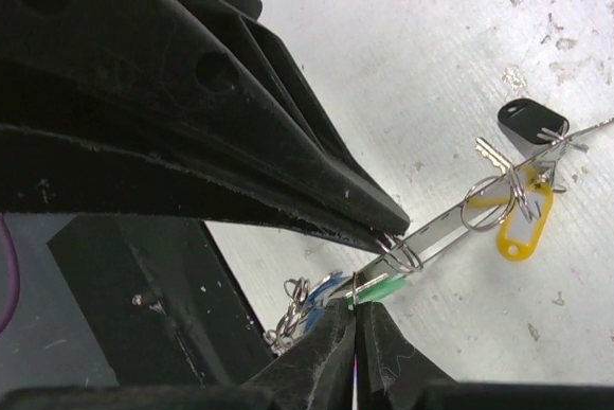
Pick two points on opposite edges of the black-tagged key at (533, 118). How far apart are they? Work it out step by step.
True size ≈ 2.1 cm
Opposite edges: (523, 138), (541, 104)
Size in pixels = √((541 - 523)² + (138 - 104)²) = 38 px
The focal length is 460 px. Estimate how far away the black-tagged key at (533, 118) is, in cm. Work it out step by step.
Depth = focal length · true size / size in pixels = 460 · 2.1 / 38 = 25.4 cm
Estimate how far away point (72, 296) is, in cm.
37.4
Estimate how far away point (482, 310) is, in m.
0.280
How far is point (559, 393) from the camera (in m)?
0.034
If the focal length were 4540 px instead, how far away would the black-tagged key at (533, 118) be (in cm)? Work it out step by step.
Depth = focal length · true size / size in pixels = 4540 · 2.1 / 38 = 250.9 cm
